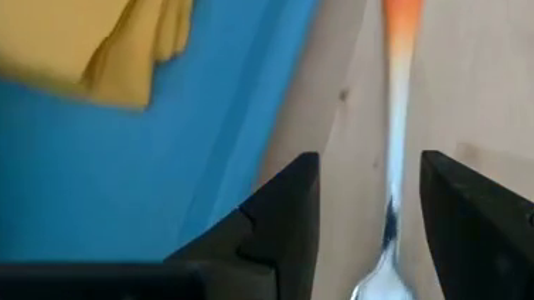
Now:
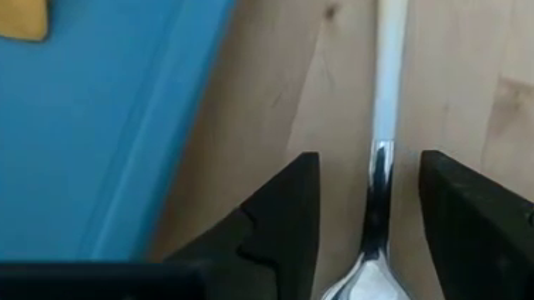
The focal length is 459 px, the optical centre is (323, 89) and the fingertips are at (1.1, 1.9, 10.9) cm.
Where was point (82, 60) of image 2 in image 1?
[173, 124]
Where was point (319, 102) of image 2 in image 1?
[337, 155]
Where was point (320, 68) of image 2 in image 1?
[337, 132]
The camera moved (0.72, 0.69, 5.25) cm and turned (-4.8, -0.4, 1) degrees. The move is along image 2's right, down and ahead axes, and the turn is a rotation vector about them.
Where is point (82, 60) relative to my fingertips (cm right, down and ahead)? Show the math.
In image 1: (173, 124)
Lens distortion: small
Without the rotation = (173, 124) rotated by (4.8, 0.4, -1) degrees = (177, 88)
Parallax in x = 177 - 82 = 95 px
Pixels from centre = 177 - 323 = -146 px
Depth = (focal length · move right - pixels from centre · move ahead) / parallax = (459 · 0.72 - (-146) · 5.25) / 95 = (330.48 - (-766.5)) / 95 = 1096.98 / 95 = 11.5 cm
Right of the camera = (x - centre x) · depth / focal length = (82 - 323) · 11.5 / 459 = -6.0 cm
Down from the camera = (y - centre y) · depth / focal length = (60 - 89) · 11.5 / 459 = -0.7 cm
From the fingertips = (right, down, depth) - fingertips = (-6.0, -0.7, 11.5) - (1.1, 1.9, 10.9) = (-7.1, -2.6, 0.6) cm
Between the fingers? no
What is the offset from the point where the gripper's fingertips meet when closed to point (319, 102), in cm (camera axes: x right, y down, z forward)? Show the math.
In image 1: (337, 155)
Lens distortion: small
Without the rotation = (337, 155) rotated by (4.8, 0.4, -1) degrees = (341, 116)
Parallax in x = 341 - 319 = 22 px
Pixels from centre = 341 - 323 = 18 px
Depth = (focal length · move right - pixels from centre · move ahead) / parallax = (459 · 0.72 - 18 · 5.25) / 22 = (330.48 - 94.5) / 22 = 235.98 / 22 = 10.7 cm
Right of the camera = (x - centre x) · depth / focal length = (319 - 323) · 10.7 / 459 = -0.1 cm
Down from the camera = (y - centre y) · depth / focal length = (102 - 89) · 10.7 / 459 = 0.3 cm
From the fingertips = (right, down, depth) - fingertips = (-0.1, 0.3, 10.7) - (1.1, 1.9, 10.9) = (-1.2, -1.6, -0.2) cm
Between the fingers? maybe
